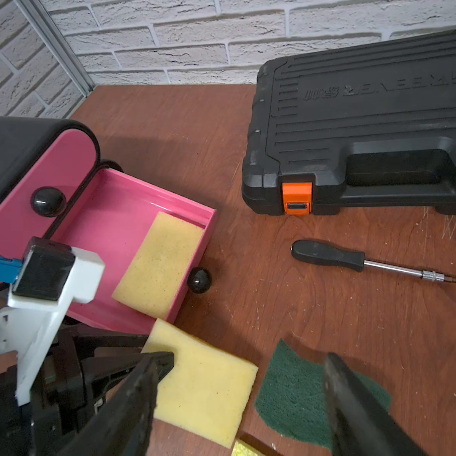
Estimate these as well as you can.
[request] Starting at the sponge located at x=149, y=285 and applying the offset to the black knob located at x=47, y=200 twice, on which side of the black knob do you land, right or left?
[reply] left
[request] If the left side of the image is trimmed away right up to the gripper, is the black knob removed?
[reply] yes
[request] Splitting the image down the middle, would the right piece hold less or more of the sponge than the left piece?
[reply] less
